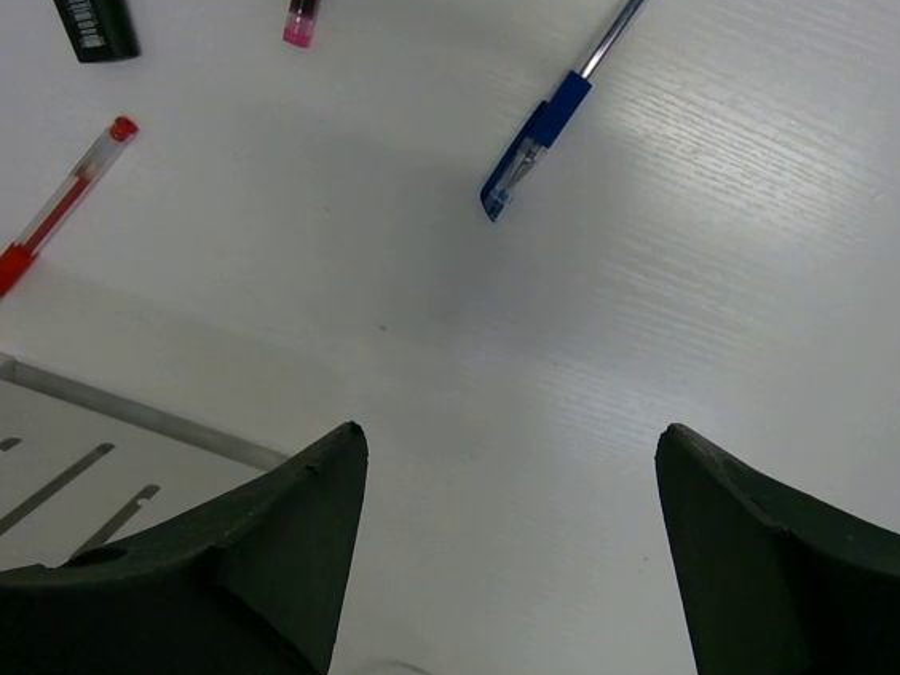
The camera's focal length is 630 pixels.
**Under 20 inches from my fingertips to the red pen located at (16, 260)? True or false?**
true

**Under 3 inches from my fingertips to the blue pen located at (554, 112)? True or false?**
false

